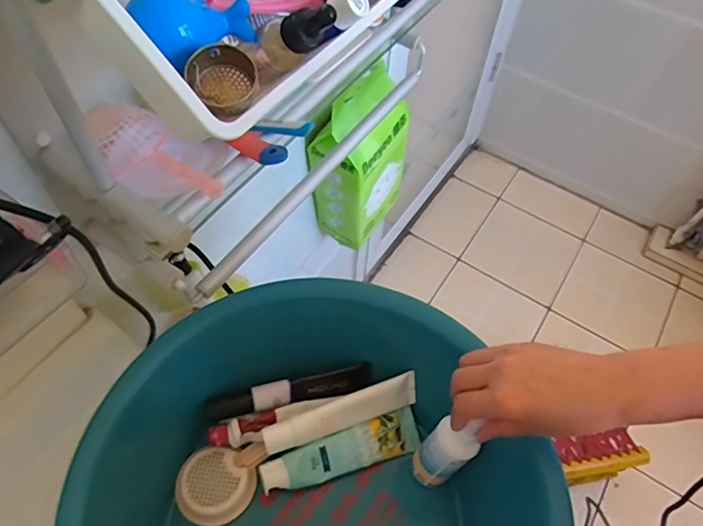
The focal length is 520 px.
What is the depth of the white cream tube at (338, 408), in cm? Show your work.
Edge pixels: (264, 444), (415, 385)
Actual size ≈ 16.0 cm
Size in the image = √((415 - 264)² + (444 - 385)²) = 162 px
Depth = focal length × actual size / size in the image = 520 × 16.0 / 162 = 51.4 cm
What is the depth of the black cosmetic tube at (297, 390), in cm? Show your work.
Edge pixels: (204, 410), (372, 374)
Actual size ≈ 17.4 cm
Size in the image = √((372 - 204)² + (410 - 374)²) = 172 px
Depth = focal length × actual size / size in the image = 520 × 17.4 / 172 = 52.6 cm
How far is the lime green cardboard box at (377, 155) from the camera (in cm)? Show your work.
Edge pixels: (404, 99), (323, 233)
Actual size ≈ 27.3 cm
Size in the image = √((404 - 323)² + (233 - 99)²) = 157 px
Depth = focal length × actual size / size in the image = 520 × 27.3 / 157 = 90.4 cm
